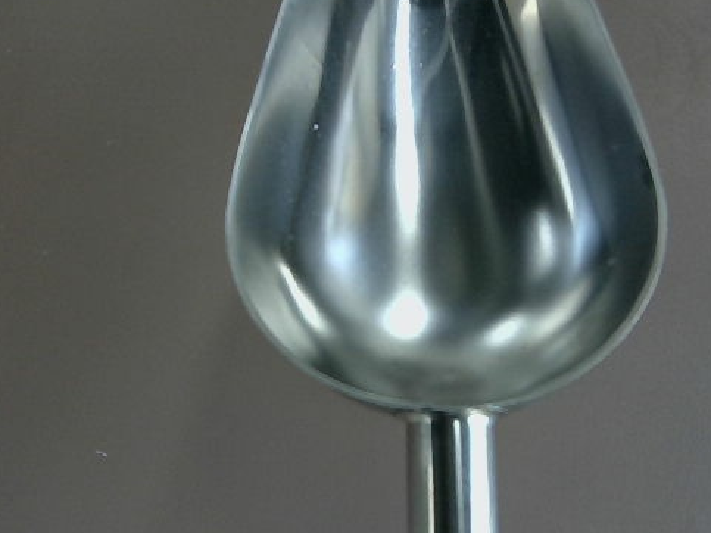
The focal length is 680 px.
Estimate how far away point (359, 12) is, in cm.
18.0
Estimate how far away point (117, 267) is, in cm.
31.1
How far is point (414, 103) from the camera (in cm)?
17.6
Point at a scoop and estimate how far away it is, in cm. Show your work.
Pixel: (446, 206)
Edge pixels: (239, 287), (651, 287)
Size in the image = 651 − 239 = 412 px
Physical size ≈ 10.7 cm
Depth = focal length × physical size / size in the image = 680 × 10.7 / 412 = 17.7 cm
